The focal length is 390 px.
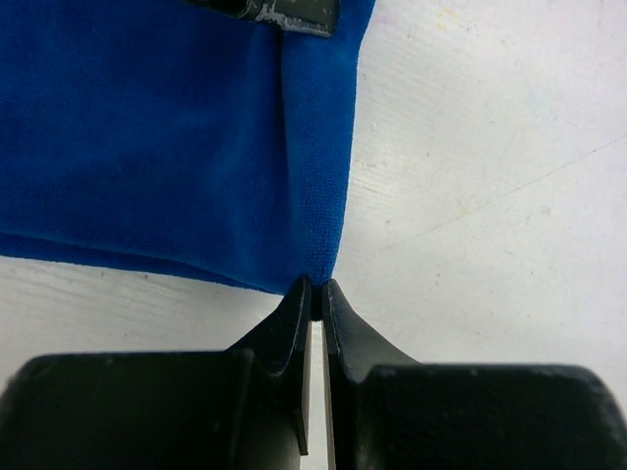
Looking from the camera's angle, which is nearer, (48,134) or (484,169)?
(48,134)

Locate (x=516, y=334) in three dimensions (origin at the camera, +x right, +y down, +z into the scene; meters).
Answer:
(0.129, 0.064, 0.242)

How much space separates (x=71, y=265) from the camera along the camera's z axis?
0.176 meters

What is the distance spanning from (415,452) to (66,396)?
2.8cm

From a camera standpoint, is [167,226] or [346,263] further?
[346,263]

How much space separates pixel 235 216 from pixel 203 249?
0.074ft

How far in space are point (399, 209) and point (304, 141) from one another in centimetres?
7.9

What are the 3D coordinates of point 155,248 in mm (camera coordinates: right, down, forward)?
(-72, 6, 178)

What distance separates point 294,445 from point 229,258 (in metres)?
0.120

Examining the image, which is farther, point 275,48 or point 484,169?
point 484,169

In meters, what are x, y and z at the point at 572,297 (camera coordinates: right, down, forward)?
(0.171, 0.041, 0.249)

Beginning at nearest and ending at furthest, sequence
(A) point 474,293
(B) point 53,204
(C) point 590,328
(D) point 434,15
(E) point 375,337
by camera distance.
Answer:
(E) point 375,337
(B) point 53,204
(D) point 434,15
(A) point 474,293
(C) point 590,328

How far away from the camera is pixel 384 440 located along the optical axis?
32 mm

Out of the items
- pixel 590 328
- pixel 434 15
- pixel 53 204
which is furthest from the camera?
pixel 590 328

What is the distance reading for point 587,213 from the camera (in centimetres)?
24.3

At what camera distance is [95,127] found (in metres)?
0.169

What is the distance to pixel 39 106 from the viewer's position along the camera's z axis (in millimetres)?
163

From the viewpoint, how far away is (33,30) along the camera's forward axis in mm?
159

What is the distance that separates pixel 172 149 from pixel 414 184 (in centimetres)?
12.5

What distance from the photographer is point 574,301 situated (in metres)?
0.250

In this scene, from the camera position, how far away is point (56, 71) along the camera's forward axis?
163 millimetres

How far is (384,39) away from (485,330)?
17.8cm

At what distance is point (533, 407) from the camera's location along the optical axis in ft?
0.099
